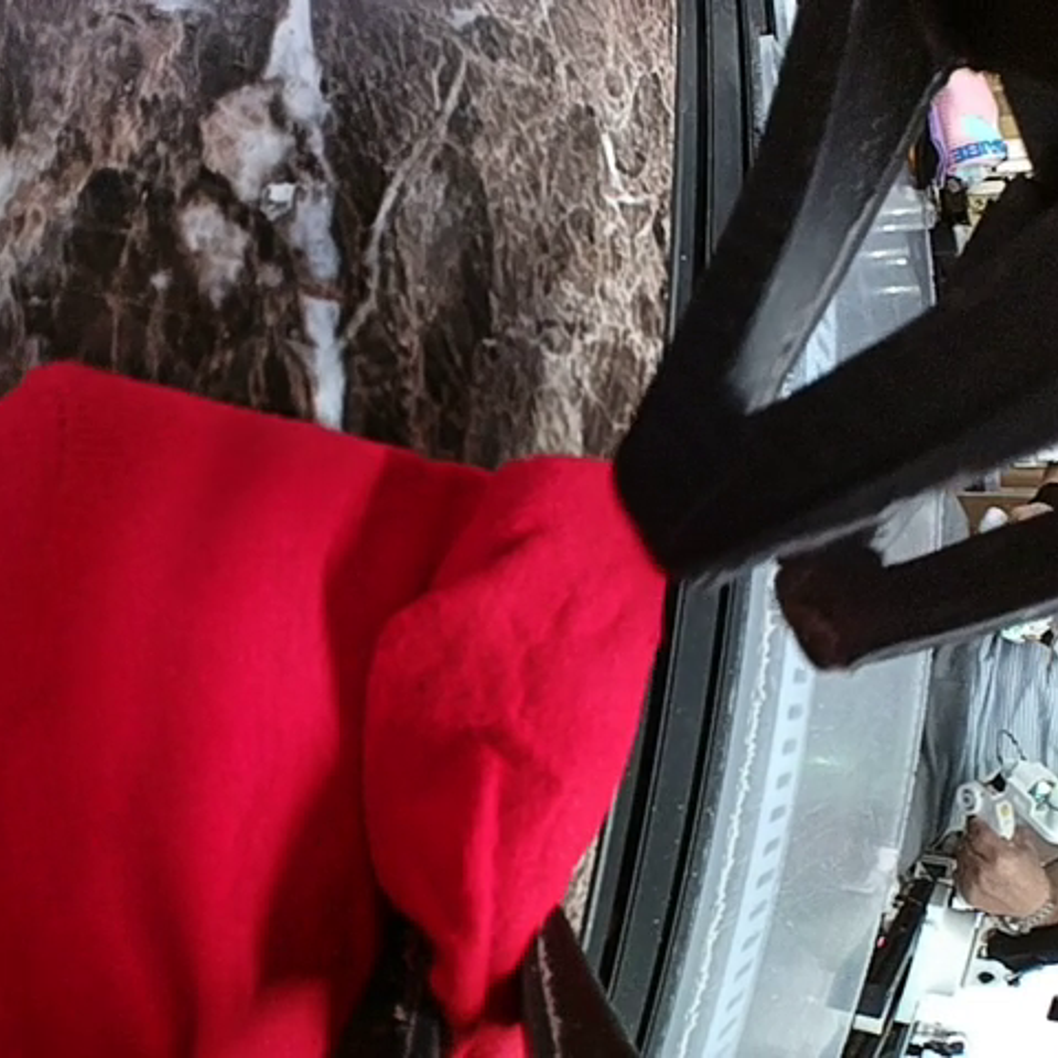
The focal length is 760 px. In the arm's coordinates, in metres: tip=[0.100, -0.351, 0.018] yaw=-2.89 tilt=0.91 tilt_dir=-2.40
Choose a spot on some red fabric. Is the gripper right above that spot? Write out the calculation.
Red fabric: at (175, 677)
Spot straight below the gripper: (422, 901)
Offset right in the picture ~ -0.037 m
Offset up in the picture ~ 0.040 m
Picture right, in the arm's axes = (cos(yaw), sin(yaw)) = (cos(-2.89), sin(-2.89)) = (-0.969, -0.249)
Picture up, in the arm's axes = (-sin(yaw), cos(yaw)) = (0.249, -0.969)
Move = offset right * picture right + offset up * picture up = -0.037 * (-0.969, -0.249) + 0.040 * (0.249, -0.969) = (0.046, -0.030) m
New position = tip + move = (0.100, -0.351) + (0.046, -0.030) = (0.146, -0.381) m
Distance to move = sqrt(0.046**2 + (-0.030)**2) = 0.055 m
Lined up (within 0.02 m)? 0.055 >= 0.02, so no
